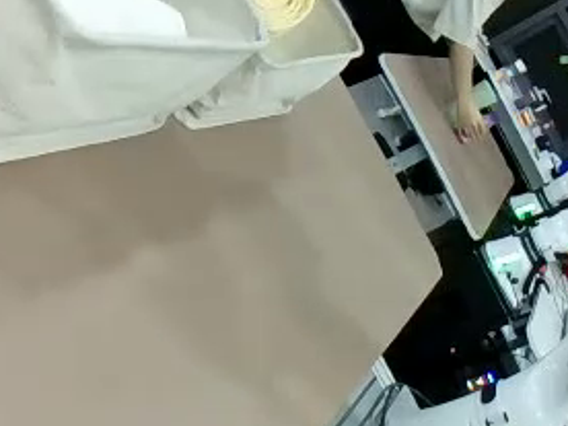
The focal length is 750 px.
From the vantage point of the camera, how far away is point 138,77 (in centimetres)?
48.8

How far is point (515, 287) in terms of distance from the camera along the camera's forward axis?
7.041ft

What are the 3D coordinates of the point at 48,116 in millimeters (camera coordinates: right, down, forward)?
(-147, -62, 451)

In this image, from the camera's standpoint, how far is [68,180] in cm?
53.4

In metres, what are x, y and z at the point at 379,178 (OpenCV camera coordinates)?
(0.149, -0.055, 1.157)

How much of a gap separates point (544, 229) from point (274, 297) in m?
1.664

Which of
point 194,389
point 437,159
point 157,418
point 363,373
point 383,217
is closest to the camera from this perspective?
point 157,418

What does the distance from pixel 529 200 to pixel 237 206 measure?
6.679 ft

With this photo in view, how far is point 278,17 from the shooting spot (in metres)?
0.665

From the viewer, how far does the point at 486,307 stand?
2.044 meters

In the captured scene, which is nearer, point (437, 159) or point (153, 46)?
point (153, 46)

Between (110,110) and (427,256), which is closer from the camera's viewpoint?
(110,110)

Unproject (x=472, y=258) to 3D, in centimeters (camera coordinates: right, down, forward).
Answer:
(52.9, 12.4, 205.1)

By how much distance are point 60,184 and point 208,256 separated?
0.167m

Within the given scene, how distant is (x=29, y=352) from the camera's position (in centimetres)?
42.6

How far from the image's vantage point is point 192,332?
0.573m

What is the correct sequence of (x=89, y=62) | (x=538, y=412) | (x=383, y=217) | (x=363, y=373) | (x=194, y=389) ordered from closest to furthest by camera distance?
(x=89, y=62) < (x=194, y=389) < (x=363, y=373) < (x=538, y=412) < (x=383, y=217)

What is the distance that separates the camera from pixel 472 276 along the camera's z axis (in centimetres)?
205.7

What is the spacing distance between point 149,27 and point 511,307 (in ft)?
5.654

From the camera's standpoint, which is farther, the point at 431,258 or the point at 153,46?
the point at 431,258

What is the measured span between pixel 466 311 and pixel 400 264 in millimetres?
1121

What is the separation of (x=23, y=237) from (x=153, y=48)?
0.149 metres

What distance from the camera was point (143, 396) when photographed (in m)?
0.492
